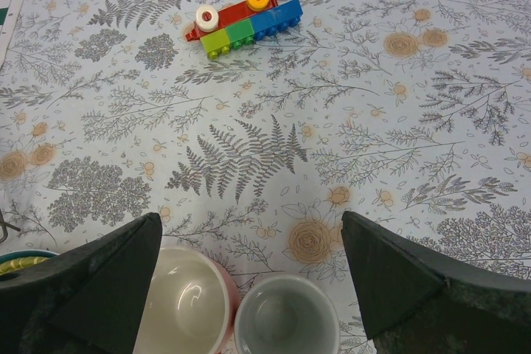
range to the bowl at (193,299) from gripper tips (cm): 18.8
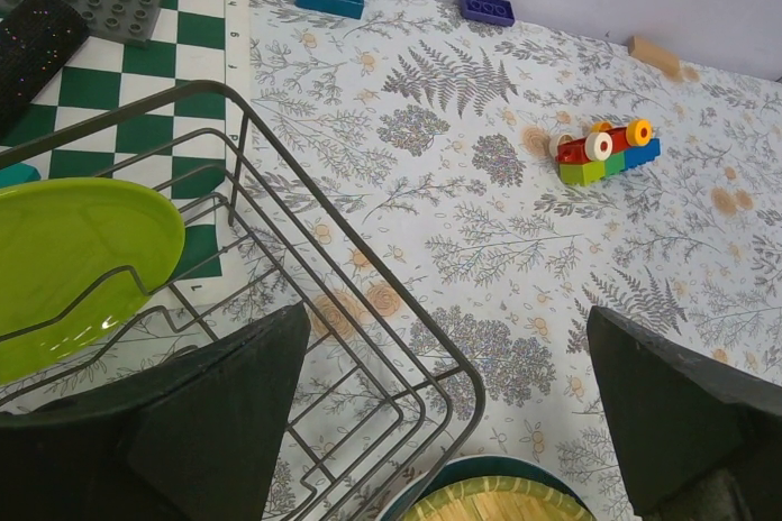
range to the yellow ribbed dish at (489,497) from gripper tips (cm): 19.8
